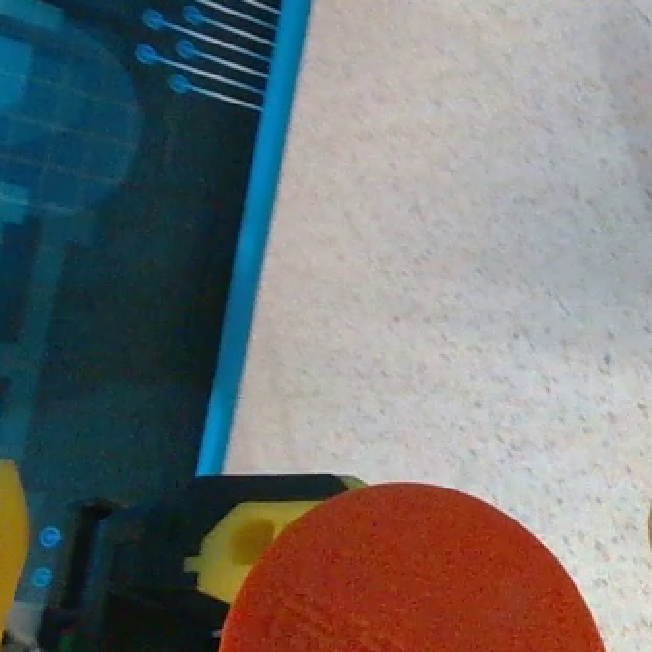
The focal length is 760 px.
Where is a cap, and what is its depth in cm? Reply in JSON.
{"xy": [413, 585], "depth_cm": 9.7}
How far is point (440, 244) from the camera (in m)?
0.51
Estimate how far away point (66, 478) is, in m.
0.70
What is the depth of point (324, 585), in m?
0.10
